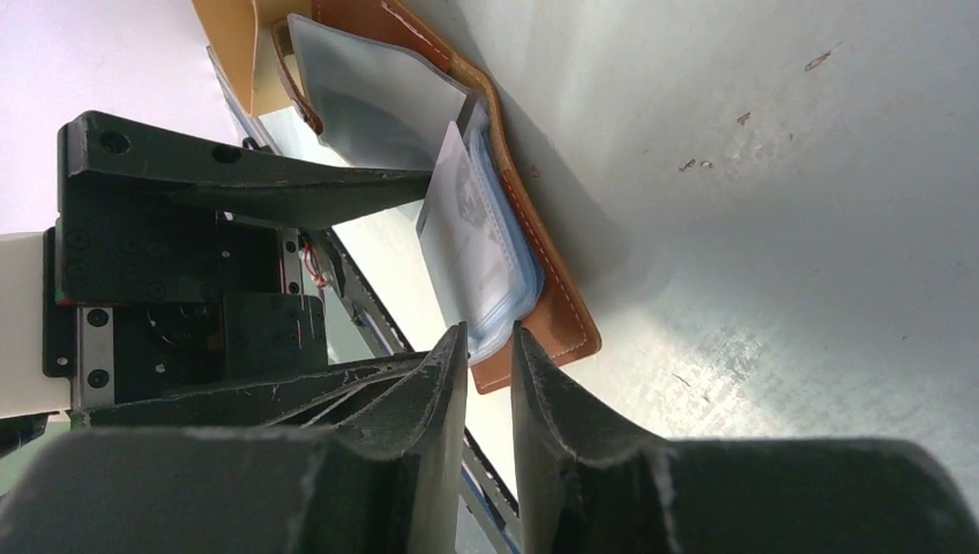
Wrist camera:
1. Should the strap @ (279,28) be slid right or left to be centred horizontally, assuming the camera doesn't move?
right
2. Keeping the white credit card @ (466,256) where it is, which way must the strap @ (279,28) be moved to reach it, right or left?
right
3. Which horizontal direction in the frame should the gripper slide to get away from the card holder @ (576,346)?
left
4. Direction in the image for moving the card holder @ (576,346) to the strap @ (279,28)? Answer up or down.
up
